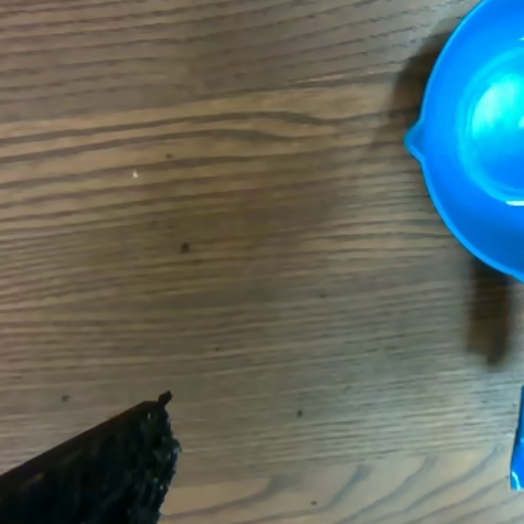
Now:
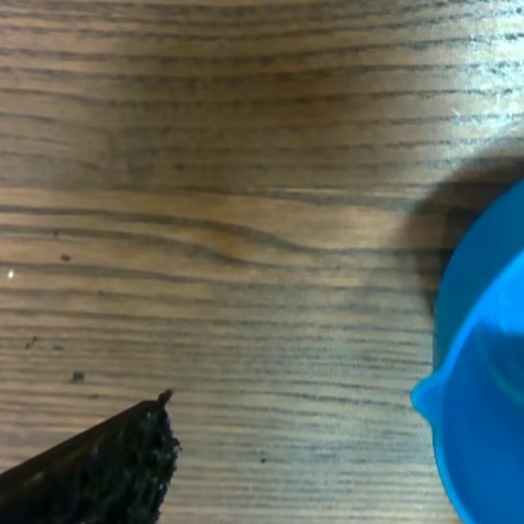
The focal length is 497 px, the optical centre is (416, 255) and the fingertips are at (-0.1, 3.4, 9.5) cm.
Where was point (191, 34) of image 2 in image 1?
out of view
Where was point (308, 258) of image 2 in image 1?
[331, 127]
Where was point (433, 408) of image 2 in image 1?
[422, 150]
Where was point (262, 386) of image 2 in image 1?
[313, 233]
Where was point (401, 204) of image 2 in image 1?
[386, 77]
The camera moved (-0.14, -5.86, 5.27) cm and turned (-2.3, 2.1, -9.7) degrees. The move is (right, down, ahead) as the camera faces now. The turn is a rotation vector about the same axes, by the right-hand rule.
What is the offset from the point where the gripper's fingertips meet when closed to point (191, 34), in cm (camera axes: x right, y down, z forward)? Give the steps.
In image 1: out of view, so can't triangulate
Depth by eye: about 10.5 cm
Right of the camera = (x - centre x) * depth / focal length = (191 - 416) * 10.5 / 497 = -4.8 cm
Down from the camera = (y - centre y) * depth / focal length = (34 - 255) * 10.5 / 497 = -4.7 cm
From the fingertips = (right, down, depth) - fingertips = (-4.8, -4.7, 10.5) - (-0.1, 3.4, 9.5) = (-4.7, -8.1, 1.0) cm
Would closing now pinch that exact spot? no
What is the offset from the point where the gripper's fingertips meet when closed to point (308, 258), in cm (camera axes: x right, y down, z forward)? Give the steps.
In image 1: (331, 127)
Lens distortion: small
Corrected for the turn = (331, 127) rotated by (2.3, -2.1, 9.7) degrees = (336, 90)
Disparity in y = 90 - 258 = -168 px
Pixels from centre = 90 - 255 = -165 px
Depth = (focal length * move down - pixels from centre * move ahead) / disparity = (497 * (-5.86) - (-165) * 5.27) / (-168) = (-2912.42 - (-869.55)) / (-168) = -2042.87 / (-168) = 12.2 cm
Right of the camera = (x - centre x) * depth / focal length = (308 - 416) * 12.2 / 497 = -2.7 cm
Down from the camera = (y - centre y) * depth / focal length = (258 - 255) * 12.2 / 497 = 0.1 cm
From the fingertips = (right, down, depth) - fingertips = (-2.7, 0.1, 12.2) - (-0.1, 3.4, 9.5) = (-2.6, -3.3, 2.7) cm
Would closing now pinch that exact spot? no
